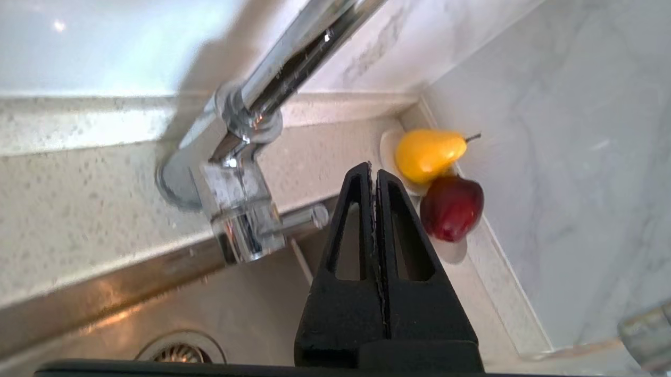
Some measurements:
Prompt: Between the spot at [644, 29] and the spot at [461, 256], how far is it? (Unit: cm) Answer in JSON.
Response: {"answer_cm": 33.4}

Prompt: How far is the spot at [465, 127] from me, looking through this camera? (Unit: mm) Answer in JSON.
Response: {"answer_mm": 522}

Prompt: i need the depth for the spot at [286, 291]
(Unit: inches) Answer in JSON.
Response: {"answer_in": 22.4}

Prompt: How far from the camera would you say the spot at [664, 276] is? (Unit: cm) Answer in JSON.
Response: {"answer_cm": 40.0}

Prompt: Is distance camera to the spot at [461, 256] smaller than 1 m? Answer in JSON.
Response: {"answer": true}

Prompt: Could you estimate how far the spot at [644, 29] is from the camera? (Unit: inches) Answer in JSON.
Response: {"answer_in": 15.0}

